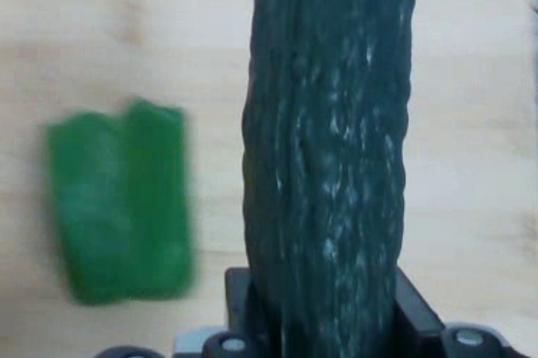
### Not the length, the width: how wide is the green pepper @ (115, 168)? Report lengths in centimetres. Leave out the unit.
5.1

### How far is the green pepper @ (115, 168) from me, looking through this camera? Report lengths in centimetres. Leave out the unit.
33.3

